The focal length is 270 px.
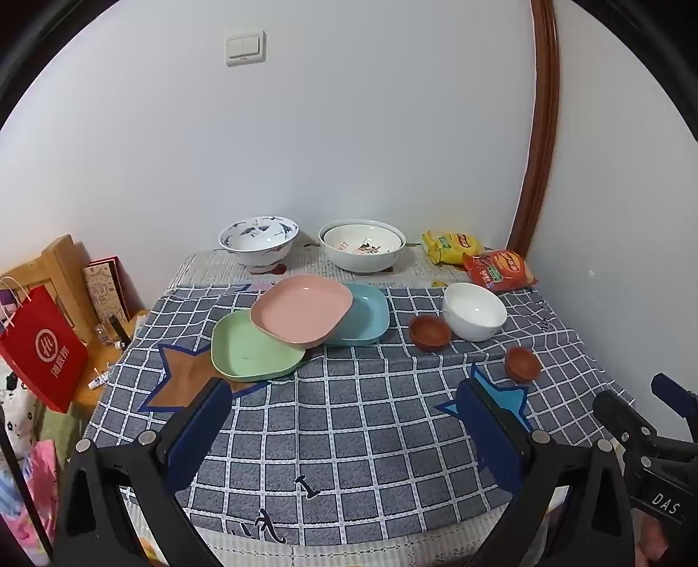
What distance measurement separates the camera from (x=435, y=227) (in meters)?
0.718

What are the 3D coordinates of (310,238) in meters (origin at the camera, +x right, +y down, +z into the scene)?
(-0.092, -0.171, 0.696)

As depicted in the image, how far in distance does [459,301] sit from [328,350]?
0.262 m

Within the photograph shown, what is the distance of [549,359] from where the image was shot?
395 mm

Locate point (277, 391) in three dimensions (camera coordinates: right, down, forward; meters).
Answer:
(-0.091, 0.119, 0.345)

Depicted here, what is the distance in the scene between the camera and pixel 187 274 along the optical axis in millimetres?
563

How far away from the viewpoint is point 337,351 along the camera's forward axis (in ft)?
1.337

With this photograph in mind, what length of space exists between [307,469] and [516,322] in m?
0.473

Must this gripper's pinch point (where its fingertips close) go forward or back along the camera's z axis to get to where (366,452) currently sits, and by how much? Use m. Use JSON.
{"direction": "forward", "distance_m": 0.154}

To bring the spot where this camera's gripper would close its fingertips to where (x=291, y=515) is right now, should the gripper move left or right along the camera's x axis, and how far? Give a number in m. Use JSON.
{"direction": "left", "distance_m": 0.057}

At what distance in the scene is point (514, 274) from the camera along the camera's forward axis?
0.538 m

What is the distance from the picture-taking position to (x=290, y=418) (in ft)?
1.014

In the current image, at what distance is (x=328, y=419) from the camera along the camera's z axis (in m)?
0.322

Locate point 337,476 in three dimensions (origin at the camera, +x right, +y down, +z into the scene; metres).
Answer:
(-0.008, 0.196, 0.259)

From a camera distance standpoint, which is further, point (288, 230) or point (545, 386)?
point (288, 230)

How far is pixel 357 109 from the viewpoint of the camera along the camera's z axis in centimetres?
50.9

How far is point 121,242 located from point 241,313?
22.13 inches

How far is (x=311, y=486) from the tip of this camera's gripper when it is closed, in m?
0.208

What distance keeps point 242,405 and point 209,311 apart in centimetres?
20.5

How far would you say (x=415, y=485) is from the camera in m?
0.250

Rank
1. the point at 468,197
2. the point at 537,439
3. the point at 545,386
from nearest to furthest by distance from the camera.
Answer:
1. the point at 537,439
2. the point at 545,386
3. the point at 468,197

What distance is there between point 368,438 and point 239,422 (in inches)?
6.54

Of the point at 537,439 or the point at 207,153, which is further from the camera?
the point at 207,153

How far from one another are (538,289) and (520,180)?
35.2cm

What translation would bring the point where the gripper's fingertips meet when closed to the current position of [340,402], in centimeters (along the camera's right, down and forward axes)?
(-0.5, 9.8, 21.3)

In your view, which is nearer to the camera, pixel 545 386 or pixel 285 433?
pixel 285 433

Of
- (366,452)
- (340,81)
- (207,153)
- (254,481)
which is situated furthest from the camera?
(207,153)
